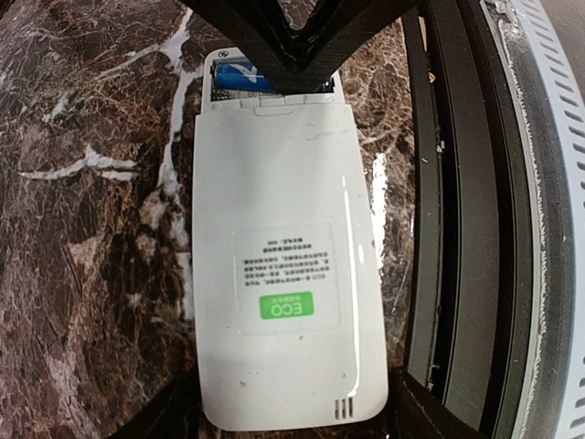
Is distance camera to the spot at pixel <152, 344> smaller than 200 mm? yep
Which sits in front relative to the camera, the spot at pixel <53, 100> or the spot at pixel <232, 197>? the spot at pixel <232, 197>
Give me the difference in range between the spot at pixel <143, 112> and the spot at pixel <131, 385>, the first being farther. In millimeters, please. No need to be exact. 25 mm
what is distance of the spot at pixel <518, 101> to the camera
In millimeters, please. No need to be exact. 120 mm
